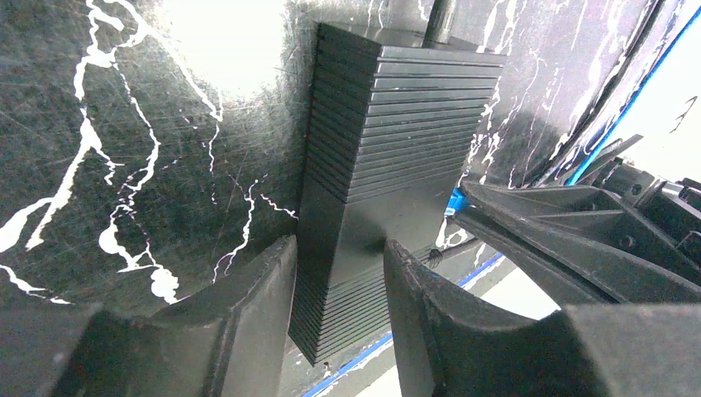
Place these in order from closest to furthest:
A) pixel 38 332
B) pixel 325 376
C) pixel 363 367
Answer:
pixel 38 332, pixel 325 376, pixel 363 367

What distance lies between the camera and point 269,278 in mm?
96

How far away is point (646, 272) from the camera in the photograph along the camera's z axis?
0.142m

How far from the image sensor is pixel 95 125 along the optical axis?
85mm

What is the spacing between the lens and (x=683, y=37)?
1.144 ft

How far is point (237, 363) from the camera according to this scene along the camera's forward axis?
6.6cm

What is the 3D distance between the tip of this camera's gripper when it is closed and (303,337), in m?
0.047

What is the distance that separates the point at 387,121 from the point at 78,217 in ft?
0.295

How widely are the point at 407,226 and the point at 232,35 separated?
3.77 inches

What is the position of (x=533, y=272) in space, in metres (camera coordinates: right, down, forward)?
(0.093, 0.034, 0.174)

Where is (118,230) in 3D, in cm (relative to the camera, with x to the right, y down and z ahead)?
(-6.5, 0.8, 10.2)

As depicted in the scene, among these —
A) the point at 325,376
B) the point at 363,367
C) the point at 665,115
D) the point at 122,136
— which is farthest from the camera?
the point at 665,115

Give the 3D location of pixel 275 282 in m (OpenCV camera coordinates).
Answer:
(-0.019, 0.023, 0.100)

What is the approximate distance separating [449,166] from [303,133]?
0.062m

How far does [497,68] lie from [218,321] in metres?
0.125

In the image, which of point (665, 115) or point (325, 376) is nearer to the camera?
point (325, 376)

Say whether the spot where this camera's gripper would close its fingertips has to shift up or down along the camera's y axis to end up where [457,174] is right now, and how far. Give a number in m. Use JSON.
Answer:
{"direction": "up", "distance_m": 0.030}

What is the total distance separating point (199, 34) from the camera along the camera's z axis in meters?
0.089

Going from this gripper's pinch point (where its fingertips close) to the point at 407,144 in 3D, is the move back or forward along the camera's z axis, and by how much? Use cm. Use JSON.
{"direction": "back", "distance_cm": 2.7}

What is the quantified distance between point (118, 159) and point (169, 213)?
2.3cm

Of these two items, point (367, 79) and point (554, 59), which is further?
point (554, 59)

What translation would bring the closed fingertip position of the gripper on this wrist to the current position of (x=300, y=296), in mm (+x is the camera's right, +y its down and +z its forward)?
(-16, 23, 4)

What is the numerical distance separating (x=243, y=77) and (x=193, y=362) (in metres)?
0.078

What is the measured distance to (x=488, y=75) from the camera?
129mm

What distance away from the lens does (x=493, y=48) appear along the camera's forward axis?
6.65 inches

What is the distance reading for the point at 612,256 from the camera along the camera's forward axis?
150mm

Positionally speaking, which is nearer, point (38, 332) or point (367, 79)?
point (38, 332)
